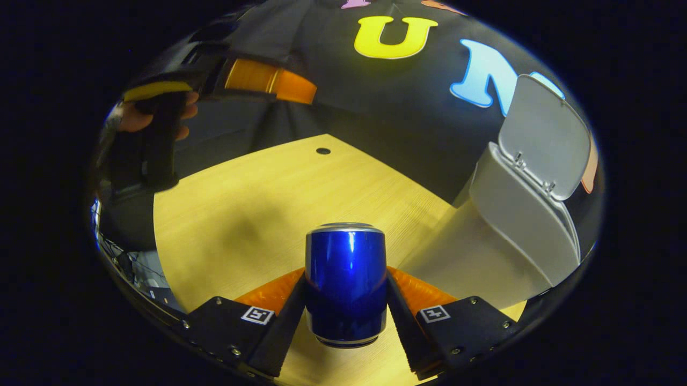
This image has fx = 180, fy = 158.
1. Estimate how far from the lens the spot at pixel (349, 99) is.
The camera's distance to the spot at pixel (349, 99) comes out to 496 millimetres.
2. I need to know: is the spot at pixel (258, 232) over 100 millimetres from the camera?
yep
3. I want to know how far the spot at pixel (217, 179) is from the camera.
The distance from the camera to the spot at pixel (217, 179) is 329 millimetres.
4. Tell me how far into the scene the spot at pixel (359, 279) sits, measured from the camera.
The photo places the spot at pixel (359, 279) at a depth of 99 millimetres.
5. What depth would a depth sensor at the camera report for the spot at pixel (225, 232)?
The photo places the spot at pixel (225, 232) at a depth of 245 millimetres.
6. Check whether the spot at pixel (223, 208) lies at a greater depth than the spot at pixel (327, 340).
yep
